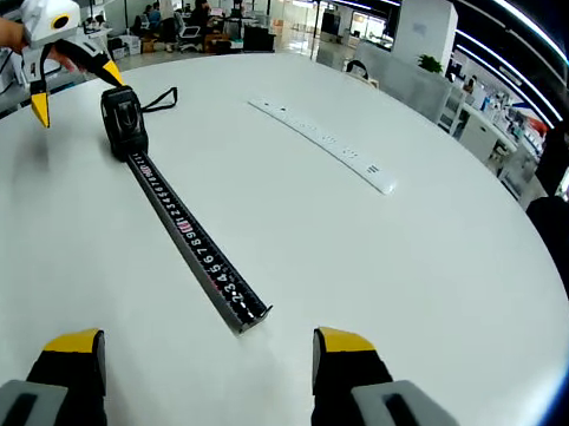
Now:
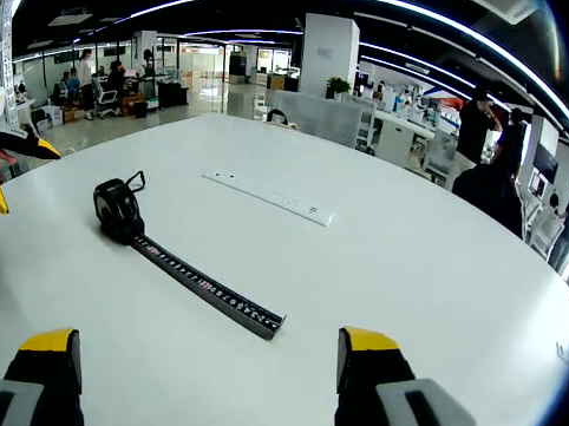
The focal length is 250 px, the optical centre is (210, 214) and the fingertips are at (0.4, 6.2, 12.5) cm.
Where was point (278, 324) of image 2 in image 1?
[258, 314]
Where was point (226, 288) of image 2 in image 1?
[208, 237]
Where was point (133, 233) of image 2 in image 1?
[132, 148]
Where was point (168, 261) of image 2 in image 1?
[155, 186]
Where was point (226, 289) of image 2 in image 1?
[207, 239]
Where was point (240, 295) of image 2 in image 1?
[222, 253]
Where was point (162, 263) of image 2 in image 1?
[147, 187]
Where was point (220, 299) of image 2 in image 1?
[194, 250]
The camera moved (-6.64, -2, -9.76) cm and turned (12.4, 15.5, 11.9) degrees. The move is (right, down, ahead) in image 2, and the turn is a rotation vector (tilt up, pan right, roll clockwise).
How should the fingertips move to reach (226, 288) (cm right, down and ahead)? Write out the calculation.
Match in image 1: (208, 237)
Lens distortion: small
With the camera's turn undone = (208, 237) rotated by (-12.4, -15.5, -11.9) degrees = (148, 303)
Parallax in x = 148 - 226 = -78 px
Pixels from centre = 148 - 210 = -62 px
Depth = (focal length * move right - pixels from centre * move ahead) / parallax = (250 * (-6.64) - (-62) * (-9.76)) / (-78) = (-1660 - 605.12) / (-78) = -2265.12 / (-78) = 29.0 cm
Right of the camera ~ 1.8 cm
Down from the camera ~ 8.9 cm
Offset = (right, down, depth) - fingertips = (1.8, 8.9, 29.0) - (0.4, 6.2, 12.5) = (1.4, 2.7, 16.5) cm
If I closed now, would that point be between the fingertips? no
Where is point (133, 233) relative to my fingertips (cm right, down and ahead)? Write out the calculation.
Match in image 1: (132, 148)
Lens distortion: small
With the camera's turn undone = (132, 148) rotated by (-12.4, -15.5, -11.9) degrees = (44, 225)
Parallax in x = 44 - 133 = -89 px
Pixels from centre = 44 - 210 = -166 px
Depth = (focal length * move right - pixels from centre * move ahead) / parallax = (250 * (-6.64) - (-166) * (-9.76)) / (-89) = (-1660 - 1620.16) / (-89) = -3280.16 / (-89) = 36.9 cm
Right of the camera ~ -11.8 cm
Down from the camera ~ 2.8 cm
Offset = (right, down, depth) - fingertips = (-11.8, 2.8, 36.9) - (0.4, 6.2, 12.5) = (-12.2, -3.4, 24.4) cm
If I closed now, would that point be between the fingertips? no
